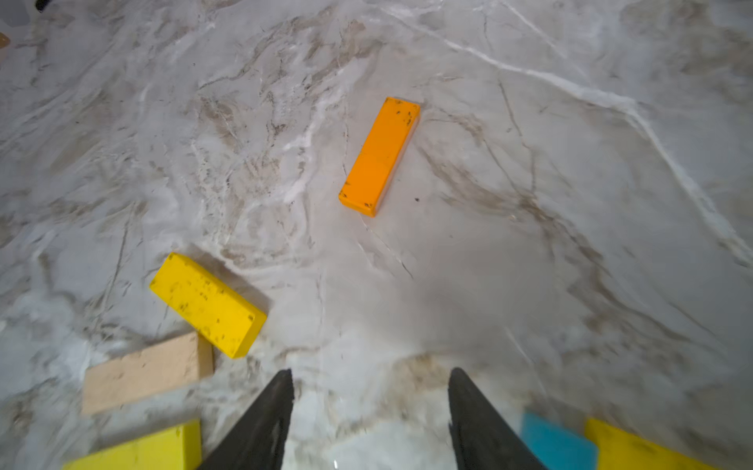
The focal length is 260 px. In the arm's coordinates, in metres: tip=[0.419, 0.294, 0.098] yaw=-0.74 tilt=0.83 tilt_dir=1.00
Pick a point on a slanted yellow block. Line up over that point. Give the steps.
Slanted yellow block: at (168, 449)
Spot straight below the gripper: (395, 363)
Error right in the picture ~ -0.138 m
Error up in the picture ~ -0.046 m
Picture right, in the arm's axes = (cos(yaw), sin(yaw)) = (cos(-0.74), sin(-0.74)) = (0.738, -0.674)
Picture up, in the arm's axes = (-sin(yaw), cos(yaw)) = (0.674, 0.738)
Move = error right * picture right + error up * picture up = -0.138 * (0.738, -0.674) + (-0.046) * (0.674, 0.738) = (-0.133, 0.059) m
Target = tip + move = (0.419, 0.294) + (-0.133, 0.059) = (0.286, 0.353) m
Distance to move = sqrt((-0.133)**2 + 0.059**2) = 0.145 m
Already lined up (within 0.02 m)? 0.145 >= 0.02, so no
